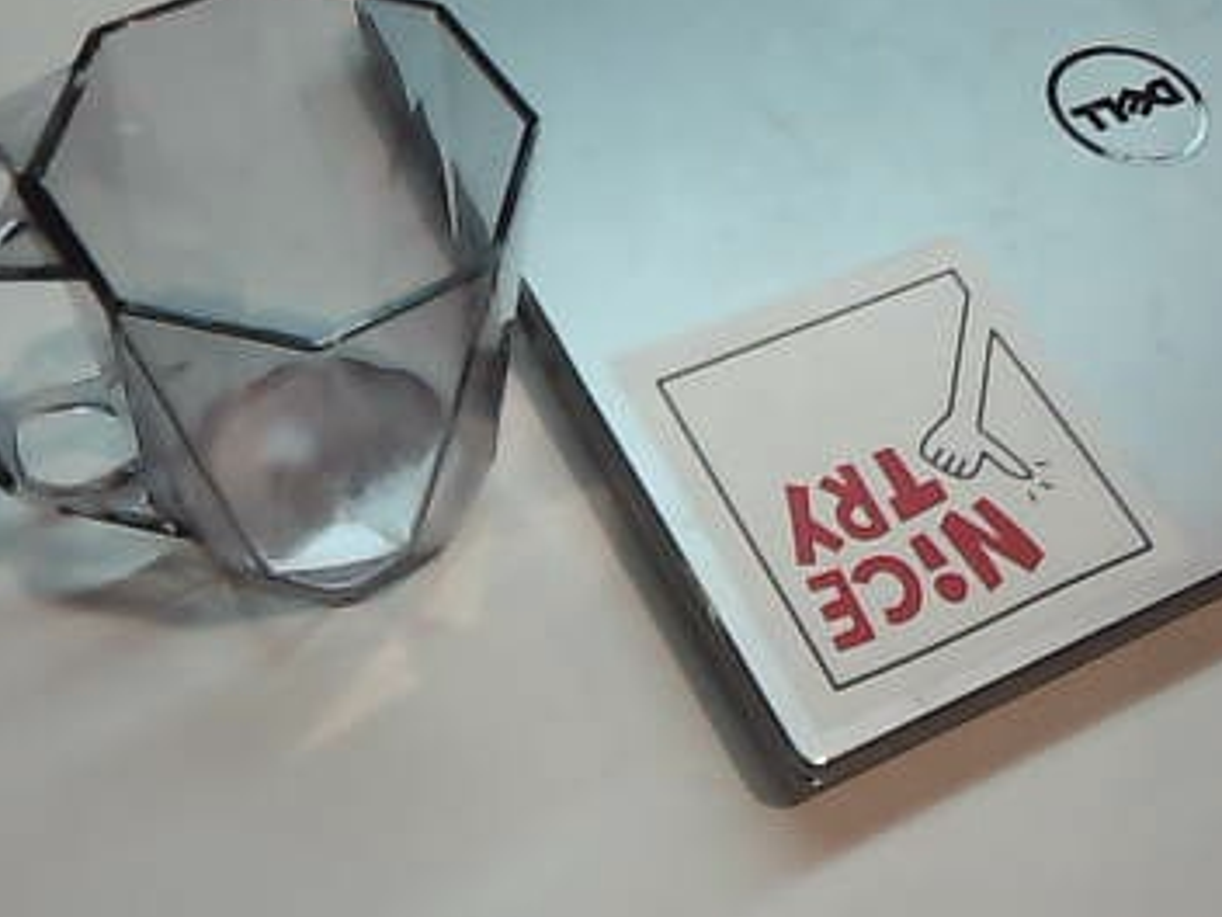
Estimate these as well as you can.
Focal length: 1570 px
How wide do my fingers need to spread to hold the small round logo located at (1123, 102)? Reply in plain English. Edge to edge, the small round logo located at (1123, 102) spans 4.0 centimetres.
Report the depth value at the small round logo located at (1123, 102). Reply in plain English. In this image, the depth of the small round logo located at (1123, 102) is roughly 39.3 centimetres.
